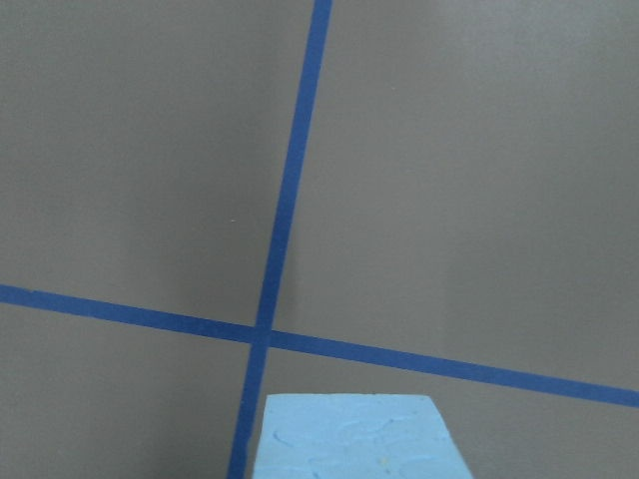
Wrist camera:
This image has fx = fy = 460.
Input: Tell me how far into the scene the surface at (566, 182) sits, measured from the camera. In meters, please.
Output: Approximately 0.272 metres.
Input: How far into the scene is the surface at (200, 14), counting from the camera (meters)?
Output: Approximately 0.260 metres.
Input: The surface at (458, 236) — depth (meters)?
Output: Approximately 0.271 metres.
